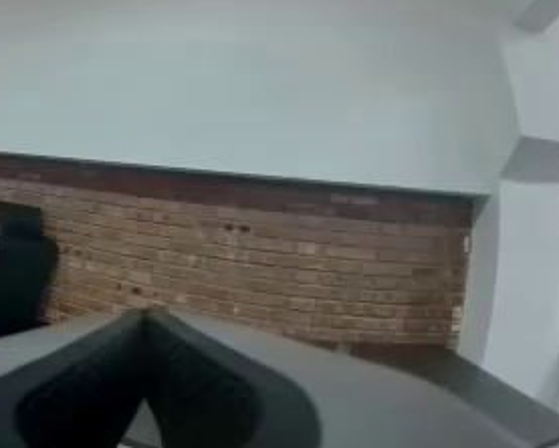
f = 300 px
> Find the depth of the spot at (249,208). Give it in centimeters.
138.1
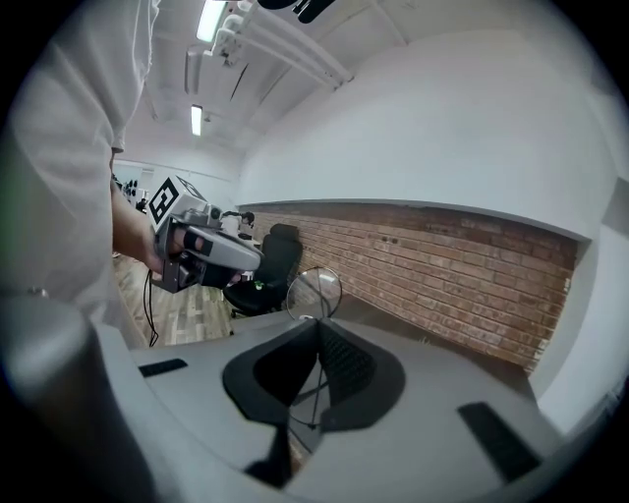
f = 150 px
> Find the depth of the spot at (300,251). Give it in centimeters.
154.6
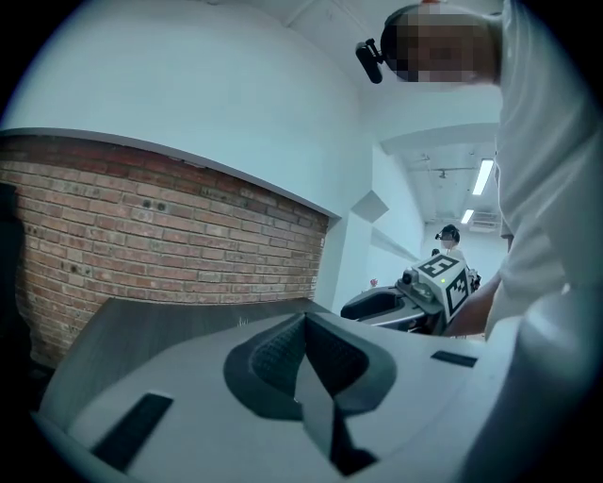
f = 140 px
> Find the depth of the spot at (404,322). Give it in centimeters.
14.9
